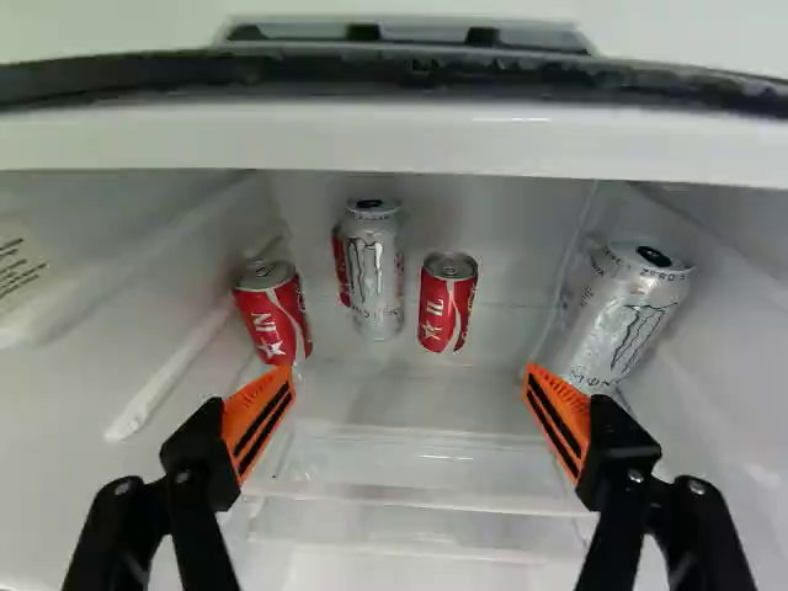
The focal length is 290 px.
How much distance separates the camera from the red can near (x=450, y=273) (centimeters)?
Approx. 28.2 centimeters
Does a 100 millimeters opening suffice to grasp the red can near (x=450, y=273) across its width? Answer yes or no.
Yes
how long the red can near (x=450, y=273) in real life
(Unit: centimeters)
Approx. 10.5 centimeters
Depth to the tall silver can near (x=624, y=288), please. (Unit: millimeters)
Approx. 205 millimeters
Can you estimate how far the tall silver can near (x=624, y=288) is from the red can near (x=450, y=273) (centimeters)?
Approx. 13.7 centimeters
